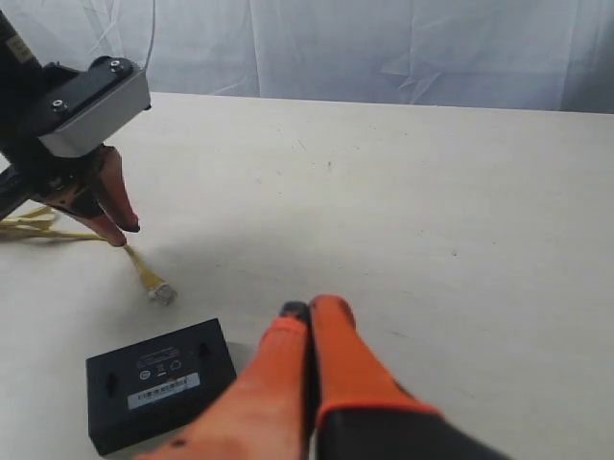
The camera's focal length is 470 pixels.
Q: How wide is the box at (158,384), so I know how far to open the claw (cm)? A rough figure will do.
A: 6 centimeters.
